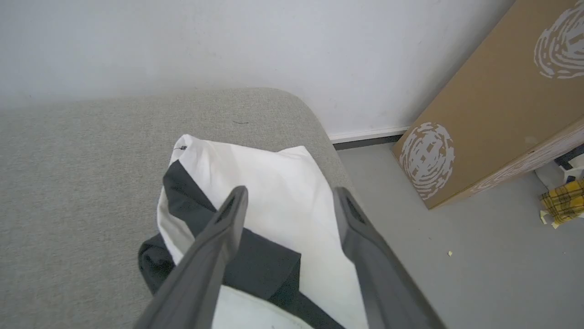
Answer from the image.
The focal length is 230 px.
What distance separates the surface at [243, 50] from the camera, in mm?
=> Estimated at 411 millimetres.
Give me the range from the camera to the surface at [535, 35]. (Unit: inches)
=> Roughly 15.6 inches from the viewpoint.
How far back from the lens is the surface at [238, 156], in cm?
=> About 22.4 centimetres from the camera.
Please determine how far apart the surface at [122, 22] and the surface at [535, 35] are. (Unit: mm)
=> About 718 millimetres, straight-line.
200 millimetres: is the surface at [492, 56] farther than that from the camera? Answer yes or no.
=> yes
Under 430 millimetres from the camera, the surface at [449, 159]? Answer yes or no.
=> no
